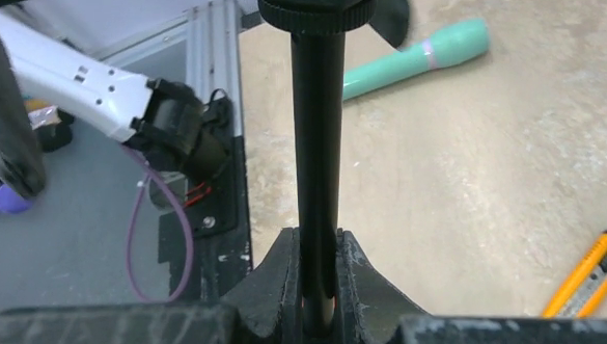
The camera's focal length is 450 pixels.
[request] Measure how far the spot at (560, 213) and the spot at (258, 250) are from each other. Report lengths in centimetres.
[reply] 32.2 centimetres
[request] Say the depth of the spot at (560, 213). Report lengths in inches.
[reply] 16.0 inches
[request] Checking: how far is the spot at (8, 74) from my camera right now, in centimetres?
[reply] 11.5 centimetres
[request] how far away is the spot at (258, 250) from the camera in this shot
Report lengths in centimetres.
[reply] 53.3 centimetres
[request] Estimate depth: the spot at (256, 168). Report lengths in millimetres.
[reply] 583 millimetres
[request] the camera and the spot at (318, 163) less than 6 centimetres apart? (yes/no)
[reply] no
